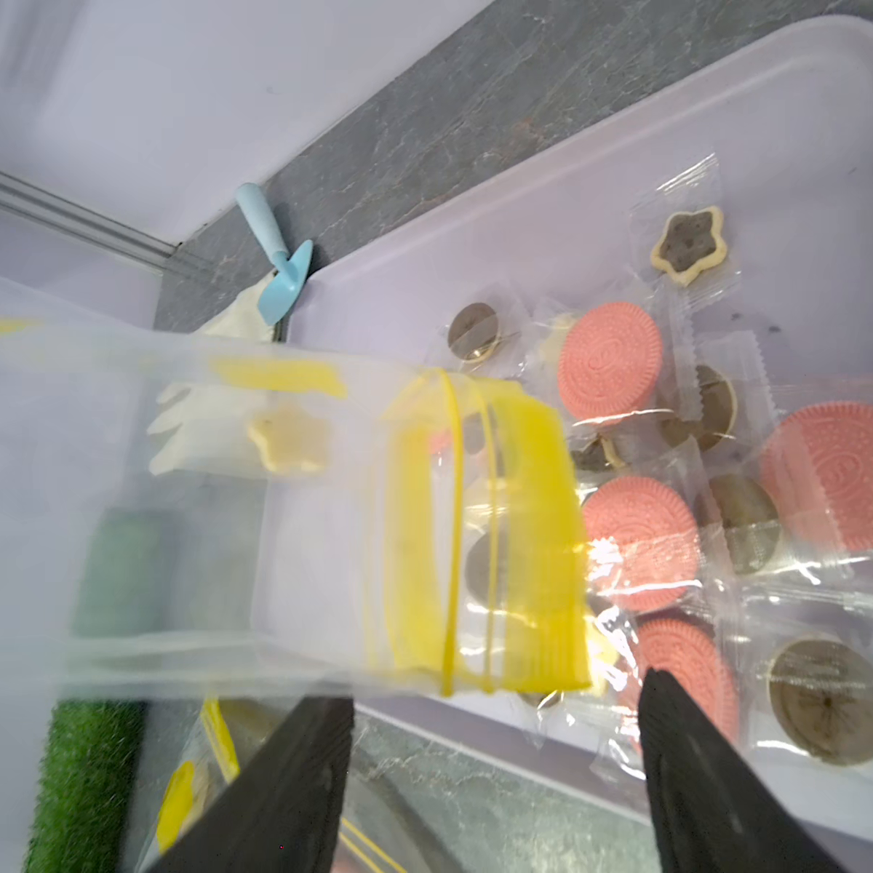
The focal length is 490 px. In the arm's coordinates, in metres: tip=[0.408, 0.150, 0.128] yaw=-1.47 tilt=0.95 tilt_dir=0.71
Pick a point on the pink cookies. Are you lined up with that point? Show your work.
Pink cookies: at (609, 360)
Going straight down, the gripper lands at: (663, 649)
Gap right in the image ≈ -0.013 m
Gap up in the image ≈ 0.100 m
Image right, in the arm's axes = (cos(yaw), sin(yaw)) = (cos(-1.47), sin(-1.47)) = (0.101, -0.995)
Image up, in the arm's axes = (-sin(yaw), cos(yaw)) = (0.995, 0.101)
Move = gap right · image right + gap up · image up = -0.013 · (0.101, -0.995) + 0.100 · (0.995, 0.101) = (0.098, 0.023) m
Target = tip + move = (0.408, 0.150) + (0.098, 0.023) = (0.506, 0.173) m
Length of the move = √(0.098² + 0.023²) = 0.101 m
Lined up (within 0.02 m)? 0.101 ≥ 0.02, so no
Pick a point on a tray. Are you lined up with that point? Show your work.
Tray: at (847, 112)
Going straight down, the gripper lands at: (663, 649)
Gap right in the image ≈ 0.076 m
Gap up in the image ≈ 0.172 m
Image right, in the arm's axes = (cos(yaw), sin(yaw)) = (cos(-1.47), sin(-1.47)) = (0.101, -0.995)
Image up, in the arm's axes = (-sin(yaw), cos(yaw)) = (0.995, 0.101)
Move = gap right · image right + gap up · image up = 0.076 · (0.101, -0.995) + 0.172 · (0.995, 0.101) = (0.179, -0.058) m
Target = tip + move = (0.408, 0.150) + (0.179, -0.058) = (0.587, 0.092) m
Length of the move = √(0.179² + (-0.058)²) = 0.188 m
Lined up (within 0.02 m)? 0.188 ≥ 0.02, so no
